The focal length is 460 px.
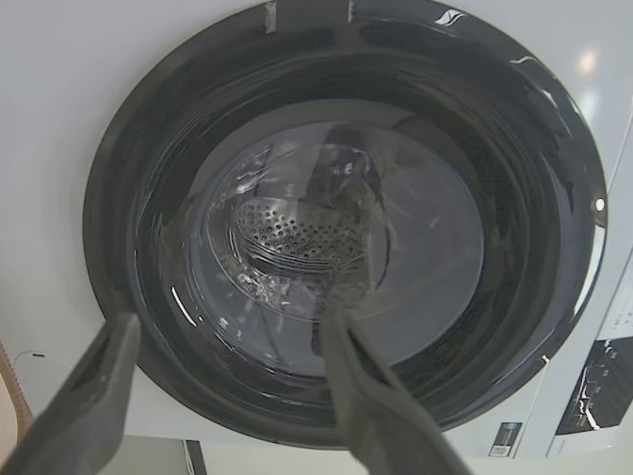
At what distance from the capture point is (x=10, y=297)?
0.52 m

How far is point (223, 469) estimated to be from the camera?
146.2 centimetres

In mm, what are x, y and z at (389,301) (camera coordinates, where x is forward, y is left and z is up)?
(543, -80, -73)

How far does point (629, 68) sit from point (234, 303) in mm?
420

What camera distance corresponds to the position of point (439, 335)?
53.2cm

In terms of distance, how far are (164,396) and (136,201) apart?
0.29m

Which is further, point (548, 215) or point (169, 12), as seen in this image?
point (548, 215)

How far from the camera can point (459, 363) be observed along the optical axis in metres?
0.52

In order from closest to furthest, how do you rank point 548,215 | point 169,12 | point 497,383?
point 169,12 < point 548,215 < point 497,383

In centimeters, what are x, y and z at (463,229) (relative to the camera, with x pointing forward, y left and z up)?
(48.2, -14.1, 0.7)

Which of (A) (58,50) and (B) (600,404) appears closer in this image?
(A) (58,50)

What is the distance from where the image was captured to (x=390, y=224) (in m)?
0.50

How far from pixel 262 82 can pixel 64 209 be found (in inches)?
9.95

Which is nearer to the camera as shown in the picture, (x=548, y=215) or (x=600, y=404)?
(x=548, y=215)

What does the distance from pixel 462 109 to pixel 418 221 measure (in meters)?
0.13

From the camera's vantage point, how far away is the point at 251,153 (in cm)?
44.4

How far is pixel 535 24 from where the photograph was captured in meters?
0.38

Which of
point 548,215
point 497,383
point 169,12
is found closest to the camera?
point 169,12

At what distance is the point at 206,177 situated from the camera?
1.455ft

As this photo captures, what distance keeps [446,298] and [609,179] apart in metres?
0.18

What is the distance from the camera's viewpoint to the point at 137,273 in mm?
465

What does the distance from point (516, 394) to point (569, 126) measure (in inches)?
12.54

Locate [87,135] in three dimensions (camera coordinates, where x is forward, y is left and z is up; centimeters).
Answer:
(41.6, 22.1, 10.0)
